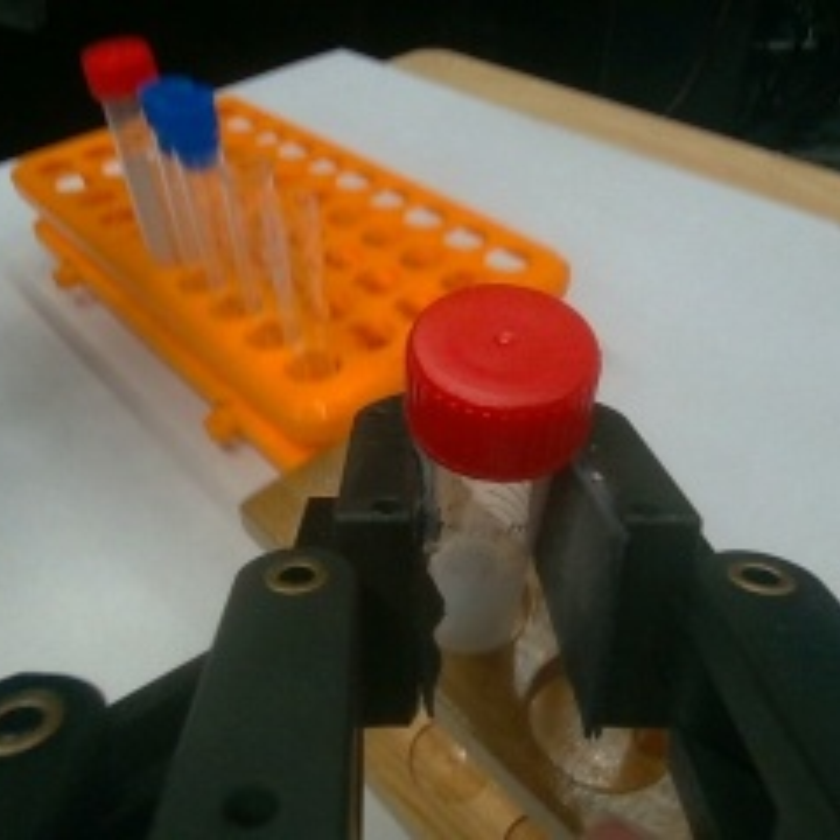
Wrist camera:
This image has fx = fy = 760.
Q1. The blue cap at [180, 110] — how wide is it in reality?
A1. Probably around 1.8 cm.

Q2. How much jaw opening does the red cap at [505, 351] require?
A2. That'd be about 2.0 cm.

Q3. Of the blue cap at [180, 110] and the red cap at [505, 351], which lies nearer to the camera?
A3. Should be the red cap.

